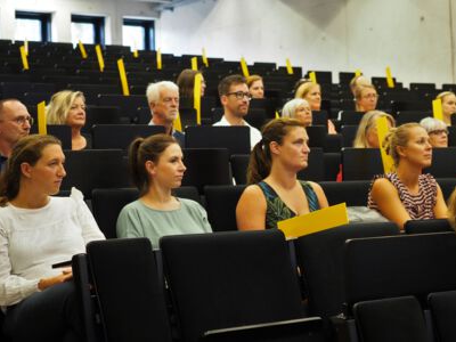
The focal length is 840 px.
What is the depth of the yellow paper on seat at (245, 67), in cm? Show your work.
Edge pixels: (241, 56), (246, 77)
Real size ≈ 23.0 cm
Size in the image = sqrt((246 - 241)^2 + (77 - 56)^2) = 22 px
Distance from the camera = focal length * real size / size in the image = 840 * 23.0 / 22 = 878.2 cm
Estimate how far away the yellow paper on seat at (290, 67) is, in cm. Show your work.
Edge pixels: (287, 58), (291, 74)
Real size ≈ 19.7 cm
Size in the image = sqrt((291 - 287)^2 + (74 - 58)^2) = 16 px
Distance from the camera = focal length * real size / size in the image = 840 * 19.7 / 16 = 1034.2 cm
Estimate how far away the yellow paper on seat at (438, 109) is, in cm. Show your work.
Edge pixels: (437, 98), (439, 119)
Real size ≈ 13.0 cm
Size in the image = sqrt((439 - 437)^2 + (119 - 98)^2) = 21 px
Distance from the camera = focal length * real size / size in the image = 840 * 13.0 / 21 = 520.0 cm
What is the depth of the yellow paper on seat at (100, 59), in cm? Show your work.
Edge pixels: (97, 44), (103, 71)
Real size ≈ 28.3 cm
Size in the image = sqrt((103 - 97)^2 + (71 - 44)^2) = 28 px
Distance from the camera = focal length * real size / size in the image = 840 * 28.3 / 28 = 849.0 cm
